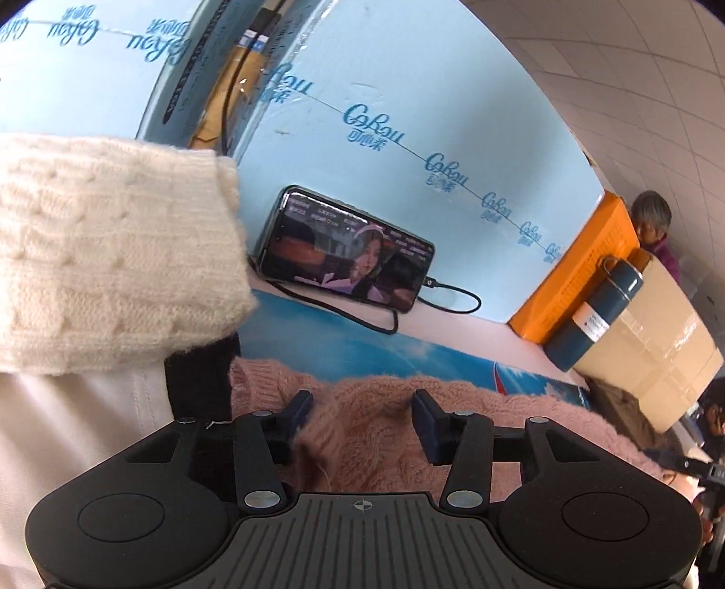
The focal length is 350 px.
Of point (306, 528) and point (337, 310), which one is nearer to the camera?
point (306, 528)

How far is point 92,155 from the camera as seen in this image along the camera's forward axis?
101 mm

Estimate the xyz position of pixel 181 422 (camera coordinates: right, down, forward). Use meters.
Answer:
(-0.056, 0.039, 0.091)

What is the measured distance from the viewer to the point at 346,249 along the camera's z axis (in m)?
0.283

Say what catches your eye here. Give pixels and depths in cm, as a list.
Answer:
- cream knitted garment (108, 245): 8.7 cm
- phone (349, 255): 28.6 cm
- white cloth (85, 435): 7.6 cm

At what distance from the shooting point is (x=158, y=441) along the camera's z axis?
0.248 feet

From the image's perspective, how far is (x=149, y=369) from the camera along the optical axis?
0.117m

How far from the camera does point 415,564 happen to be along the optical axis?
3.9 cm

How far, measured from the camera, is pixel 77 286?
3.00 inches

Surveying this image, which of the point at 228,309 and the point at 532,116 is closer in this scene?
the point at 228,309

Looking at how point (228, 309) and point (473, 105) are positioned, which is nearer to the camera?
point (228, 309)

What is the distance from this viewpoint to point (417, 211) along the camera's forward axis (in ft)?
1.013

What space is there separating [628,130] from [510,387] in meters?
4.044

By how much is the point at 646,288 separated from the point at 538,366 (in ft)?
0.969

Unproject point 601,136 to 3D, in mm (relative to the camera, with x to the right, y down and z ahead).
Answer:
(3081, -2111, 3365)

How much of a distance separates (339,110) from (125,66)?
0.523 feet

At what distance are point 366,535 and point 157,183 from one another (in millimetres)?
136

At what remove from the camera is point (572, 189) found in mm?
380
